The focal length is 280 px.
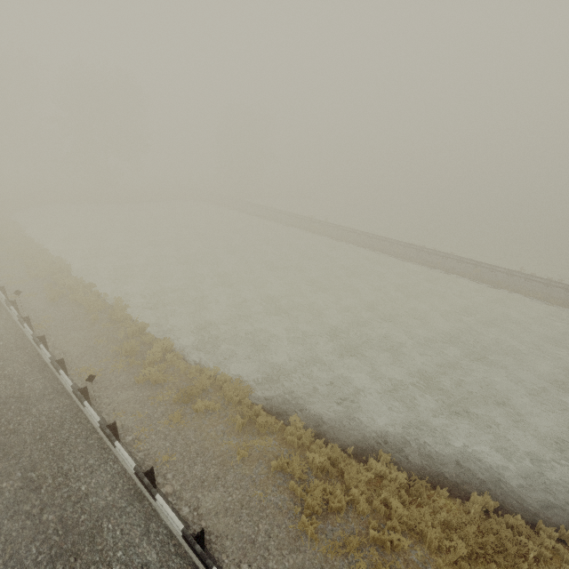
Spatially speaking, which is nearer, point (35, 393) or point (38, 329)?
point (35, 393)

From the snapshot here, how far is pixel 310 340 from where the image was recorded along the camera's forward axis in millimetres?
15648

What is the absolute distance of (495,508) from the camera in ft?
27.5

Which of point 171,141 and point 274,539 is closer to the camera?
point 274,539

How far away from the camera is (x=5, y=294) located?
581 inches

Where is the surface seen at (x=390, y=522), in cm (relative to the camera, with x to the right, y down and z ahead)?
(283, 634, 758)

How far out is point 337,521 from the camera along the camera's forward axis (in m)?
7.44

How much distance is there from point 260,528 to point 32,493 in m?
5.70

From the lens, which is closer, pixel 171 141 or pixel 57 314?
pixel 57 314

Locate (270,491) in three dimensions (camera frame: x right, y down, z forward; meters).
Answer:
(-0.38, 5.76, 7.93)

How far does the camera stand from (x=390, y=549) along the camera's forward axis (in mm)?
7023

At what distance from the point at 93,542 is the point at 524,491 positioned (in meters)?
12.2

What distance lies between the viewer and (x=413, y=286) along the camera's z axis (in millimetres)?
24984

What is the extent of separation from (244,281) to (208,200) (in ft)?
105

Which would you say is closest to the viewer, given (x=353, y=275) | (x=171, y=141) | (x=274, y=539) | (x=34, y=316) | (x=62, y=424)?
(x=274, y=539)

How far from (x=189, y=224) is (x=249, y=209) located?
11595 mm

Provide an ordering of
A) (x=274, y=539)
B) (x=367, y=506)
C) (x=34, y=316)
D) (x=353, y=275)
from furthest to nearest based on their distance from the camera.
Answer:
1. (x=353, y=275)
2. (x=34, y=316)
3. (x=367, y=506)
4. (x=274, y=539)

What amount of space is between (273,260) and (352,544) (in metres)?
22.3
